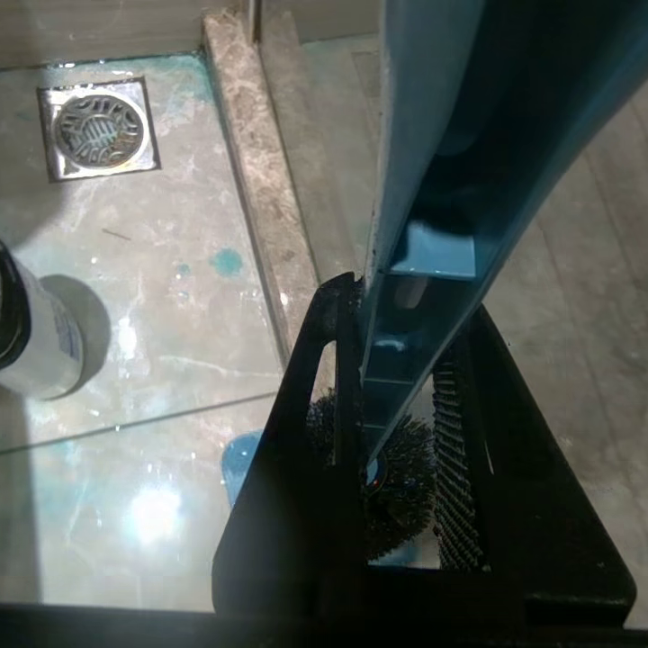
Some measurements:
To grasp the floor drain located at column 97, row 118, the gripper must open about 9.7 cm.
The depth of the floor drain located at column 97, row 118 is 54.7 cm.
